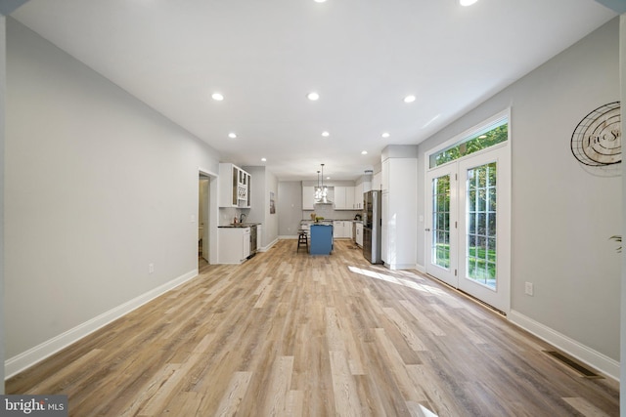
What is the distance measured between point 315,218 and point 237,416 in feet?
20.8

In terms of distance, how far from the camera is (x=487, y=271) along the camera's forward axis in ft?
9.93

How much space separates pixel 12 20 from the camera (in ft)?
5.64

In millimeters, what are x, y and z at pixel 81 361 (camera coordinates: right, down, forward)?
(-1848, 1227, 1849)

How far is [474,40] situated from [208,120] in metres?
3.46

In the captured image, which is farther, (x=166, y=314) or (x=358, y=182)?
(x=358, y=182)

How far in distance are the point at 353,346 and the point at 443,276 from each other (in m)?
2.69

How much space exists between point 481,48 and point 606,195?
5.08ft

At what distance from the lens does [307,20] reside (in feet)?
5.79

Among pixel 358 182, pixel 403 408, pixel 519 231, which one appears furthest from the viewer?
pixel 358 182

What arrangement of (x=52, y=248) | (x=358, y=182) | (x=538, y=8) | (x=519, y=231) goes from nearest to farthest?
1. (x=538, y=8)
2. (x=52, y=248)
3. (x=519, y=231)
4. (x=358, y=182)

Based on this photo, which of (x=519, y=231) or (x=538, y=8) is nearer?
(x=538, y=8)

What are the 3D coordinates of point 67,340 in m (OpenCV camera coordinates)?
(-2.20, 1.18, 2.07)

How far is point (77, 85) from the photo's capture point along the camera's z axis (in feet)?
7.27

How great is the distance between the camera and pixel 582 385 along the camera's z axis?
5.29 feet

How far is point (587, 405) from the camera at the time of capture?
4.73 feet

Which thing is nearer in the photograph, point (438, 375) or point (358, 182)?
point (438, 375)

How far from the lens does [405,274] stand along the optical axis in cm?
450

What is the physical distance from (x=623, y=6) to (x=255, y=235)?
663 centimetres

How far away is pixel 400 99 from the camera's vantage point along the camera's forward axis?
297 centimetres

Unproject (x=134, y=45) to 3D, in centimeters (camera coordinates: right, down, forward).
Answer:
(-156, -143, 203)

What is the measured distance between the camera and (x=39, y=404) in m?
1.41

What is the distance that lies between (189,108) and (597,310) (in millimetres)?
4746
